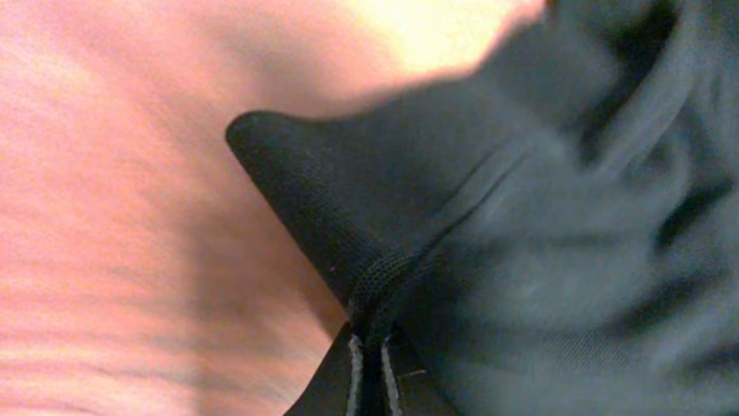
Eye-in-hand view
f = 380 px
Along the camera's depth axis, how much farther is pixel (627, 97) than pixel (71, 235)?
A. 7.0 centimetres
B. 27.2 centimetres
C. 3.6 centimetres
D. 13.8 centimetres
A
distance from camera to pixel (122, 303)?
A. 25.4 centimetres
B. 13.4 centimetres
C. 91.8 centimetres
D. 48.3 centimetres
B
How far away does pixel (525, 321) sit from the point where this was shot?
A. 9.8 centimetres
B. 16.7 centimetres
B
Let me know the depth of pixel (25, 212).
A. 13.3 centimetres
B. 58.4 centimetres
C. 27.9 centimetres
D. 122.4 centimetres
A
